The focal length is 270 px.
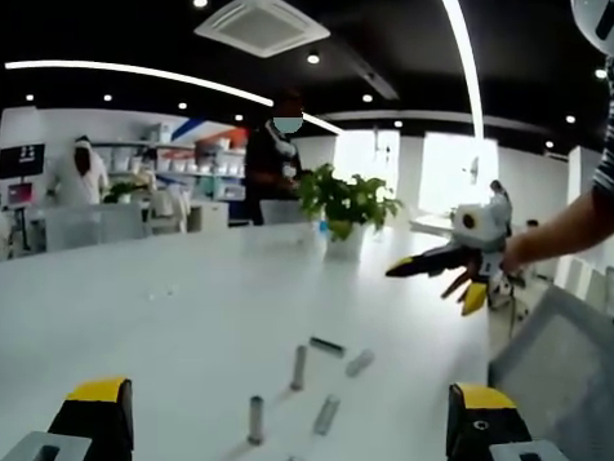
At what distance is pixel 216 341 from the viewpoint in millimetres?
365

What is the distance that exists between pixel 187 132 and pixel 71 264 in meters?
4.865

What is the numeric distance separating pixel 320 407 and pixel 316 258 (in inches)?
26.56

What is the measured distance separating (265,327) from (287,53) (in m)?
3.916

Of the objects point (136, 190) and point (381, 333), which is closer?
point (381, 333)

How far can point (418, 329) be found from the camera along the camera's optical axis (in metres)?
0.451

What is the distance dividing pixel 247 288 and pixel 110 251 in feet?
1.958

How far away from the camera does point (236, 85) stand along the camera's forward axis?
13.997 feet

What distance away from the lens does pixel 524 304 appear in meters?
2.562

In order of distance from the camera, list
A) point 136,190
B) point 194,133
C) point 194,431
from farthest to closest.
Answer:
point 194,133
point 136,190
point 194,431

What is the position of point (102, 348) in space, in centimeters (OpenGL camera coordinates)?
(-29.5, -16.1, -28.4)

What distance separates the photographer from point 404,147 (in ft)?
16.094

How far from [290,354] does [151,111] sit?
17.293 feet

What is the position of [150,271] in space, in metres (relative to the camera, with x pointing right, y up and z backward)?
(-0.411, -0.100, -0.626)

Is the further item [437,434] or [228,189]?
[228,189]

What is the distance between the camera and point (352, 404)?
26.1 cm

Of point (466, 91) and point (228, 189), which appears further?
point (228, 189)

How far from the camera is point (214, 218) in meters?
3.236

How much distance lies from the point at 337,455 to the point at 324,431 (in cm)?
3.2

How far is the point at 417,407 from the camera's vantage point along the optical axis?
252mm

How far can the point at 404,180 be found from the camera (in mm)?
4894

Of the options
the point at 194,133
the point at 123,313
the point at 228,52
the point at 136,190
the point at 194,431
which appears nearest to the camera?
the point at 194,431

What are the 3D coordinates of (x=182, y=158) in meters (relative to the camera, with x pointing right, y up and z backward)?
(-2.287, 1.391, -4.594)
